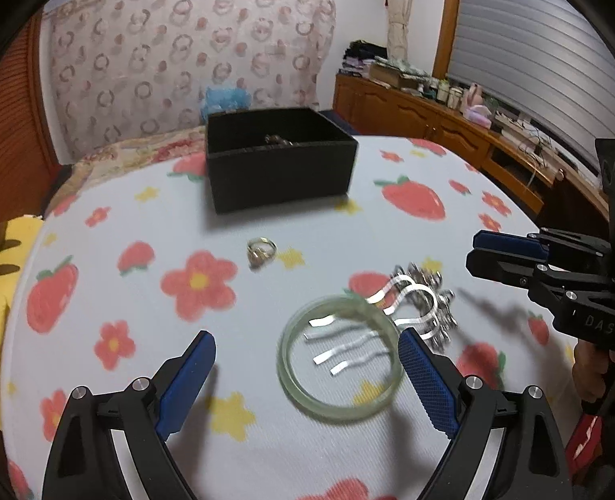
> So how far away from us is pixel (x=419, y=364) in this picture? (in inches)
3.3 in
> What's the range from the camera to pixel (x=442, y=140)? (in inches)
46.9 in
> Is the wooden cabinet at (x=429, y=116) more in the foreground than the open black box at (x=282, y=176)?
No
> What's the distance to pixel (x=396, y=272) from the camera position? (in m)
0.176 m
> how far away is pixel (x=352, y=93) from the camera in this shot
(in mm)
1774 mm
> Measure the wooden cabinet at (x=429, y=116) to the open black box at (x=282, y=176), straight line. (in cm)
148.0 cm
